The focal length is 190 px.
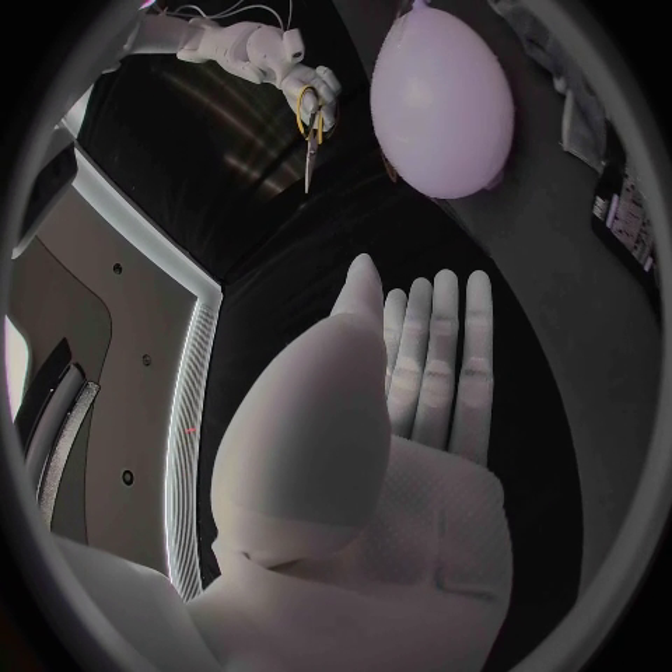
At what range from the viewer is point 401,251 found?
78.6cm

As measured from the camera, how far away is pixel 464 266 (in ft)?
2.038

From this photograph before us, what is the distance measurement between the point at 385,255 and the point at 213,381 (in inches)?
49.34

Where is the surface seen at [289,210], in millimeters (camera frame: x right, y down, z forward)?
(-366, -755, 1297)

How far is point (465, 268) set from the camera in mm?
616

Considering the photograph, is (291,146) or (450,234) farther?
(291,146)

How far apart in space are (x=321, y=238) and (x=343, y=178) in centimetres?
43.2

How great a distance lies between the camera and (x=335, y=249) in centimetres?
100.3

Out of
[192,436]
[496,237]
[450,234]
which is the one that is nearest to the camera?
[496,237]

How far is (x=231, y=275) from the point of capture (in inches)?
59.79

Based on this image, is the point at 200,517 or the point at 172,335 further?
the point at 172,335

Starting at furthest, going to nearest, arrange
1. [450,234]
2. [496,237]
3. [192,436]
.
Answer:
1. [192,436]
2. [450,234]
3. [496,237]

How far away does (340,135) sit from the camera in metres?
0.951

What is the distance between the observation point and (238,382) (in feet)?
3.303

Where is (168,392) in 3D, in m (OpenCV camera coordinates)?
(-1.093, 0.296, 0.926)

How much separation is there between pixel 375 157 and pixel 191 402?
183.4 centimetres

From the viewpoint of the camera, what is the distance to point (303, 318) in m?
0.932

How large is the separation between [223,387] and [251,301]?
501 millimetres

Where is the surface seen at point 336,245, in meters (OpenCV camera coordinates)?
(-0.006, -0.398, 1.008)

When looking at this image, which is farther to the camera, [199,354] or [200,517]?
[199,354]

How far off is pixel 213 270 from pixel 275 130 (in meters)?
1.057

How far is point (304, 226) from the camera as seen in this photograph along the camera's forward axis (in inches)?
49.51

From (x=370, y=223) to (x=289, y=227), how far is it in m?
0.686
